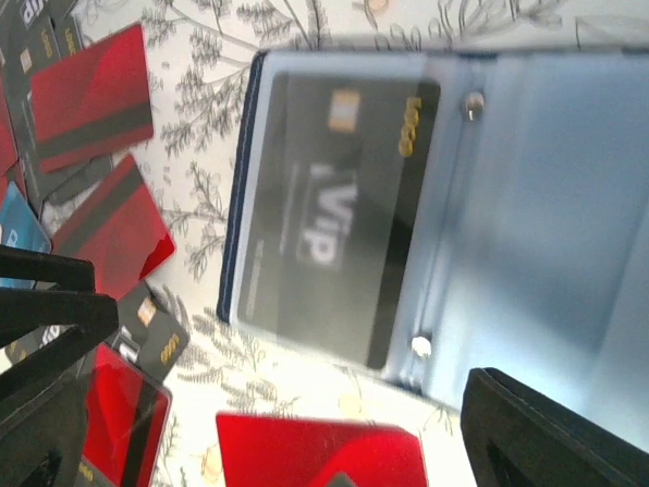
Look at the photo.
**depth relative to the camera, the black credit card at x=342, y=168 vs the red credit card at x=92, y=99: farther or closer?**
closer

**To get the red credit card at x=92, y=99 over to the black credit card at x=342, y=168, would it have to go right or left in the image?**
right

**Is the gripper opening of 9 centimetres wide enough to fit around the black credit card at x=342, y=168? (yes/no)**
Yes.

